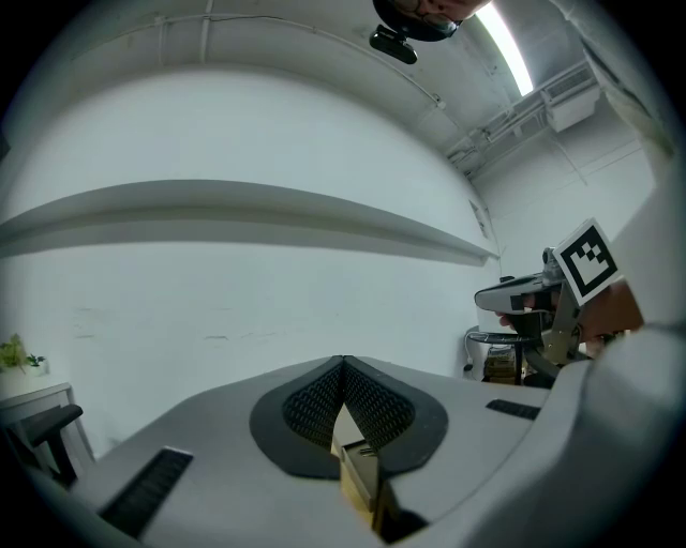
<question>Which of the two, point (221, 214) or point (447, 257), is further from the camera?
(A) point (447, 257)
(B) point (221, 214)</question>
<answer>A</answer>
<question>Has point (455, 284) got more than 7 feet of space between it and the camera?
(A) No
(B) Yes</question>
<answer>A</answer>
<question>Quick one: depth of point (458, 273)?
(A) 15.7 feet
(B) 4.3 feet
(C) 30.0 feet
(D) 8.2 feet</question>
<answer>B</answer>
